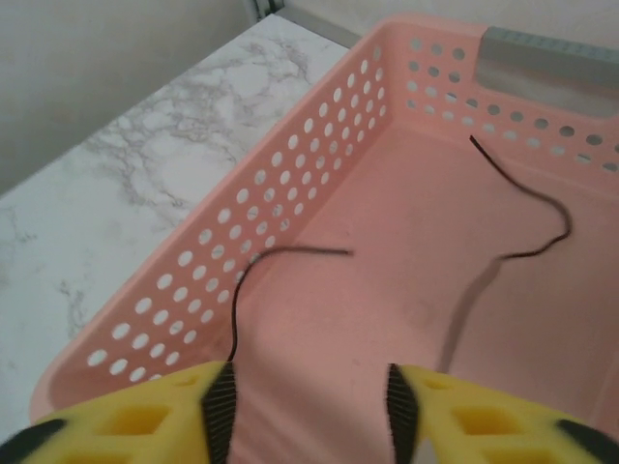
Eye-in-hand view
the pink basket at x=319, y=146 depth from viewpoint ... 24.1 cm.
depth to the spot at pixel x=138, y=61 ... 42.5 cm.
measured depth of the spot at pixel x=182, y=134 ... 35.5 cm.
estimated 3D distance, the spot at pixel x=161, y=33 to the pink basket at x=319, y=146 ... 30.8 cm.
